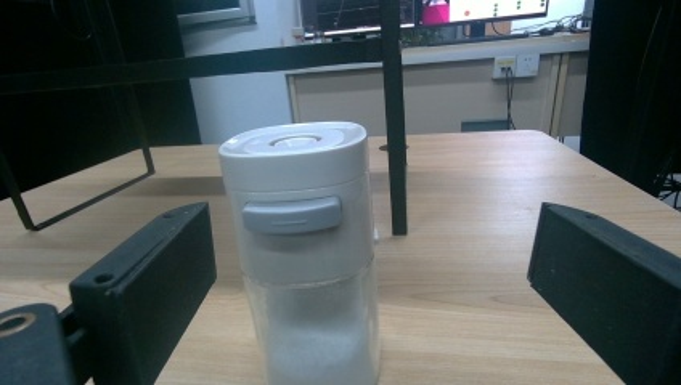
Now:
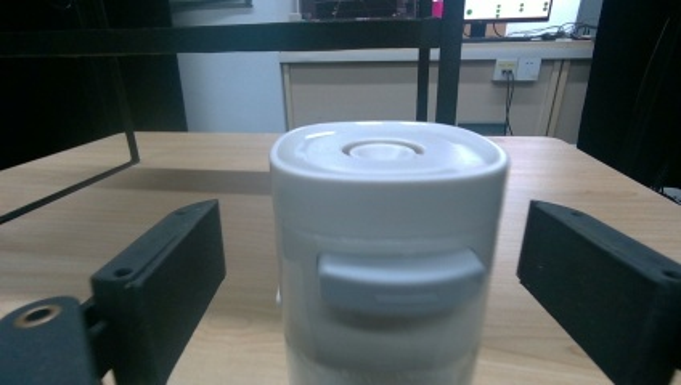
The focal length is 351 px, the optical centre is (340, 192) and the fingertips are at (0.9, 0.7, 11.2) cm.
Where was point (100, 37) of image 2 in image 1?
[116, 71]
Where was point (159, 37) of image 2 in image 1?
[164, 67]
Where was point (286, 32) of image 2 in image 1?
[264, 56]
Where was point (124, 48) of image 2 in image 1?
[137, 78]
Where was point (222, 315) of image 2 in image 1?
[221, 286]
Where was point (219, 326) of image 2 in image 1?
[217, 293]
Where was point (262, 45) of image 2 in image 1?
[248, 68]
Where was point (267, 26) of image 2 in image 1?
[248, 52]
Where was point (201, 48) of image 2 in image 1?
[200, 73]
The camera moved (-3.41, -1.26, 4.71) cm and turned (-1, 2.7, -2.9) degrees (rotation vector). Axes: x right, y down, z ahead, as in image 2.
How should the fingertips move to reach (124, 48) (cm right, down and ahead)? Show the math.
Same point in image 1: (137, 78)
Lens distortion: small
With the camera's turn undone = (137, 78) rotated by (1, -2.7, 2.9) degrees = (119, 57)
Shift in y = 57 − 48 = 9 px, too small to triangulate
Estimated depth ≈ 22.8 cm
Right of the camera ≈ -14.2 cm
Down from the camera ≈ -9.4 cm
Offset = (right, down, depth) − fingertips = (-14.2, -9.4, 22.8) − (0.9, 0.7, 11.2) = (-15.1, -10.1, 11.6) cm
Between the fingers? no
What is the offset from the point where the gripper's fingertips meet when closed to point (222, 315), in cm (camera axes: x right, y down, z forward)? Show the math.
Same point in image 1: (221, 286)
Lens distortion: small
With the camera's turn undone = (221, 286) rotated by (1, -2.7, 2.9) degrees = (198, 274)
Shift in y = 274 − 315 = -41 px
Pixels from centre = 274 − 192 = 82 px
Depth = (focal length × move down − pixels from centre × move ahead) ÷ shift = (351 × (-1.26) − 82 × 4.71) ÷ (-41) = (-442.26 − 386.22) ÷ (-41) = -828.48 ÷ (-41) = 20.2 cm
Right of the camera = (x − centre x) × depth ÷ focal length = (222 − 340) × 20.2 ÷ 351 = -6.8 cm
Down from the camera = (y − centre y) × depth ÷ focal length = (315 − 192) × 20.2 ÷ 351 = 7.1 cm
Offset = (right, down, depth) − fingertips = (-6.8, 7.1, 20.2) − (0.9, 0.7, 11.2) = (-7.7, 6.4, 9.0) cm
Between the fingers? no
